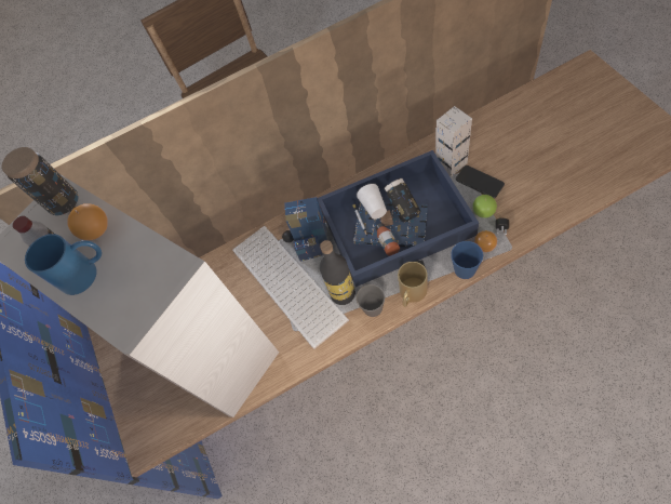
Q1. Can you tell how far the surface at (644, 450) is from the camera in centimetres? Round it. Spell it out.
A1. One hundred ninety-two centimetres

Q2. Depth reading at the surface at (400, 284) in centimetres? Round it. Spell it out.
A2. One hundred forty-nine centimetres

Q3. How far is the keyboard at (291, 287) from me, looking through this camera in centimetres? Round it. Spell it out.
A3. One hundred sixty-two centimetres

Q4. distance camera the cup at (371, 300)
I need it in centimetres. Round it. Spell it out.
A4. One hundred fifty-seven centimetres

